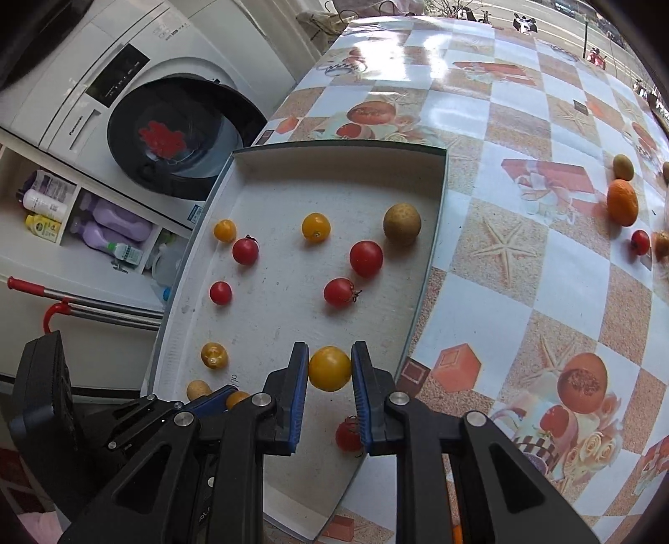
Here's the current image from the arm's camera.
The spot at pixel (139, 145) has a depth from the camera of 46.1 centimeters.
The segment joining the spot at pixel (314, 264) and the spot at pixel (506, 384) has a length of 16.1 centimeters.
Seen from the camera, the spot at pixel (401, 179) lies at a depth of 18.3 centimeters.
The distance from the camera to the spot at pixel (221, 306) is 22.3 centimeters.
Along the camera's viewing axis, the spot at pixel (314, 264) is 19.4 centimeters out.
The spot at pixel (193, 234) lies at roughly 22.2 centimeters from the camera.
